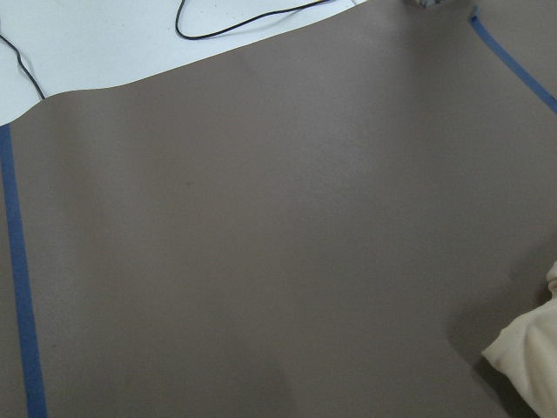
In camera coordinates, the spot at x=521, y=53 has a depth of 336mm.
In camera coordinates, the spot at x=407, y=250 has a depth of 256mm.
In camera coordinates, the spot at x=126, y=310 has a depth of 244mm.
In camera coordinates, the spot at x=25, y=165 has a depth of 300mm.
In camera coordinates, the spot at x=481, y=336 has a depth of 228mm.
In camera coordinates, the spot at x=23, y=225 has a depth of 276mm.
